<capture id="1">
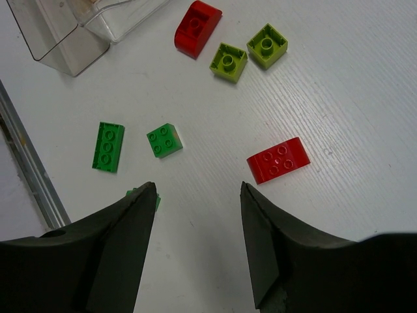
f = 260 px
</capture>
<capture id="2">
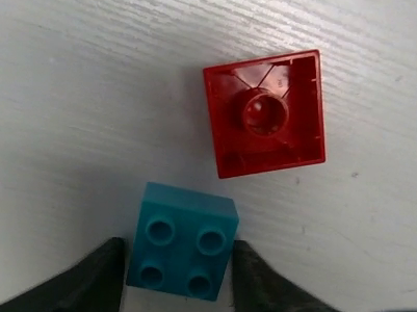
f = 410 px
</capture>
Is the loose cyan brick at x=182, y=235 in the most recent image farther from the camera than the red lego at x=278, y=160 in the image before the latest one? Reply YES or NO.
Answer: NO
